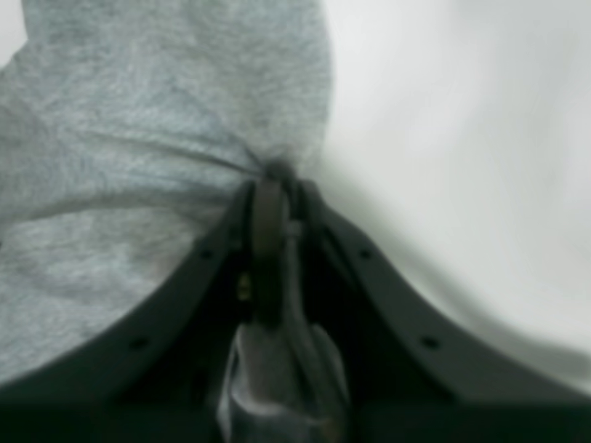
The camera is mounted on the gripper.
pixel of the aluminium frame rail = aluminium frame rail not found
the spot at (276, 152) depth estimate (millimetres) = 119
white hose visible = nope
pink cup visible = nope
